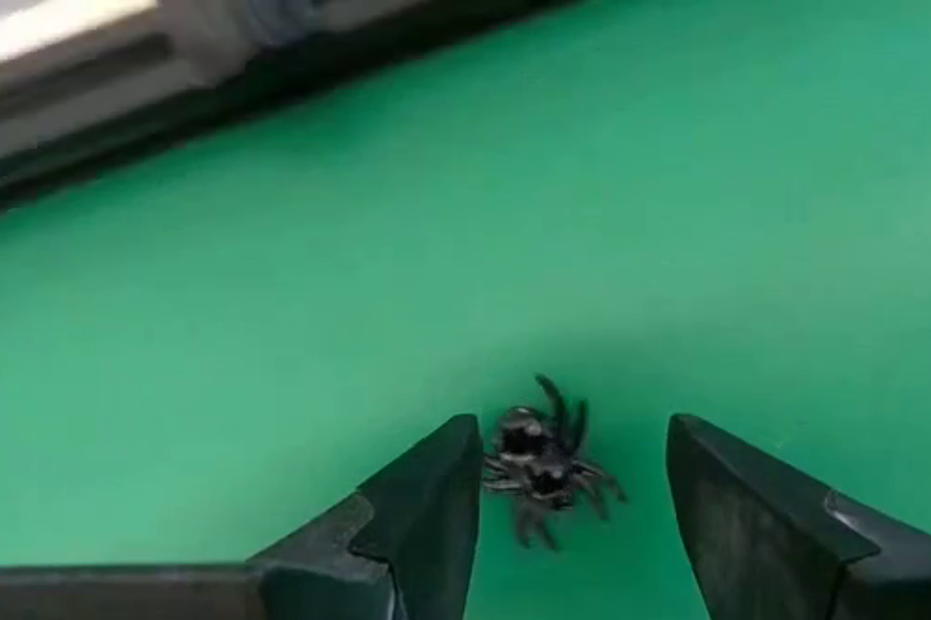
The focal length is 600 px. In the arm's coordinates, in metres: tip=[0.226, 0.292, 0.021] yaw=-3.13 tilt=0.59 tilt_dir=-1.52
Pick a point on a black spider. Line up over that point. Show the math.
Black spider: at (545, 466)
Spot straight below the gripper: (573, 443)
Gap right in the picture ≈ -0.005 m
Gap up in the picture ≈ -0.004 m
Picture right, in the arm's axes = (cos(yaw), sin(yaw)) = (cos(-3.13), sin(-3.13)) = (-1.000, -0.012)
Picture up, in the arm's axes = (-sin(yaw), cos(yaw)) = (0.012, -1.000)
Move = gap right * picture right + gap up * picture up = -0.005 * (-1.000, -0.012) + (-0.004) * (0.012, -1.000) = (0.005, 0.004) m
Goal = tip + move = (0.226, 0.292) + (0.005, 0.004) = (0.231, 0.296) m
Distance to move = sqrt(0.005^2 + 0.004^2) = 0.006 m
Lined up to begin with (within 0.02 m)? 0.006 < 0.02, so yes
